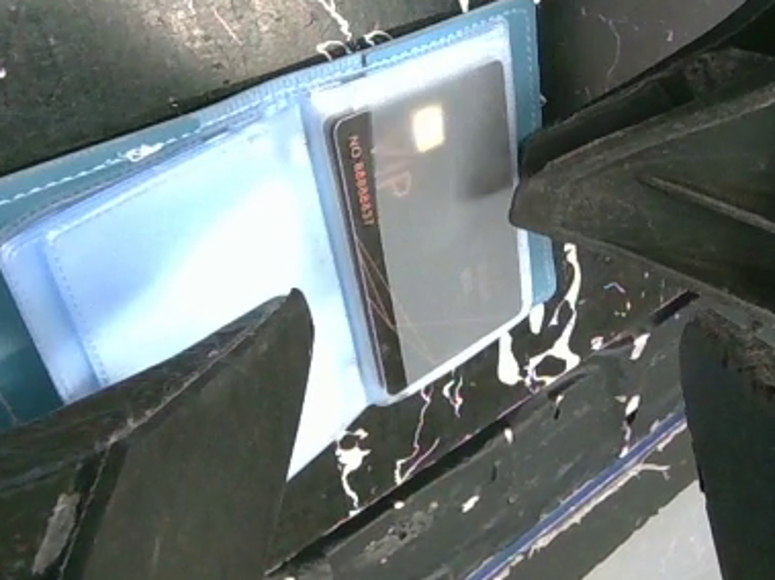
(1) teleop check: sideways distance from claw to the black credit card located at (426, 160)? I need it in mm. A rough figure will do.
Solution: 18 millimetres left, more or less.
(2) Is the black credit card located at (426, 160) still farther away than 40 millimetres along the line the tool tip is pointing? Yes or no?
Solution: yes
